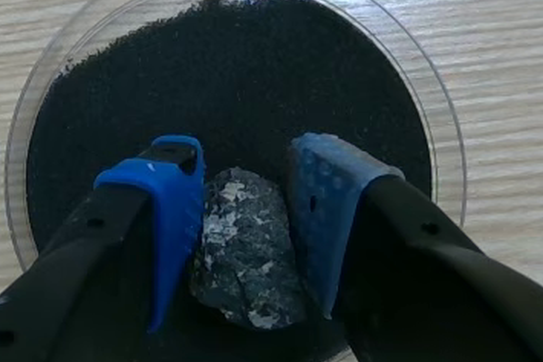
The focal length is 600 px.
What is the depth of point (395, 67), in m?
0.135
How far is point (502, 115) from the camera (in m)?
0.136
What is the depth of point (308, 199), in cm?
13.7
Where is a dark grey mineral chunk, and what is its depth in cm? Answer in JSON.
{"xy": [243, 274], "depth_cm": 14.2}
